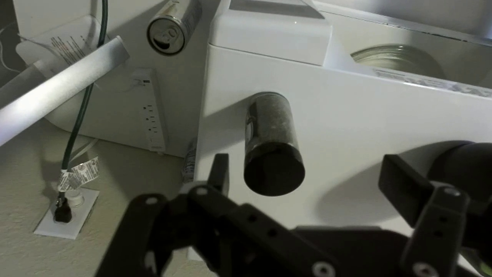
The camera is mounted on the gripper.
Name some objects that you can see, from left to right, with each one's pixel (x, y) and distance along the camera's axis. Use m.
- white metal bar: [17, 115]; 0.336 m
- white wall outlet: [149, 105]; 0.595 m
- black round container: [273, 165]; 0.199 m
- white appliance: [348, 115]; 0.278 m

